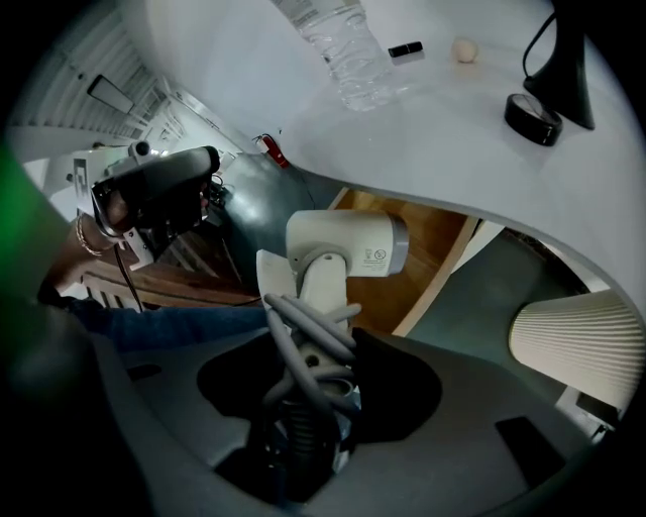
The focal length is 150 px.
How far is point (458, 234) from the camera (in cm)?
16.5
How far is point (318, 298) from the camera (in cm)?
10.4
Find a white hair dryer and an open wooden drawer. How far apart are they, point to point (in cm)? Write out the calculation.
White hair dryer: at (343, 248), depth ≈ 12.9 cm
Open wooden drawer: at (429, 256), depth ≈ 26.0 cm
Difference across the image ≈ 18.5 cm
Depth difference = 26.0 − 12.9 = 13.1 cm
Straight-line distance = √(difference across the image² + depth difference²) = √(18.5² + 13.1²) = 22.7 cm
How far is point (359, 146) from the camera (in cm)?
12.3
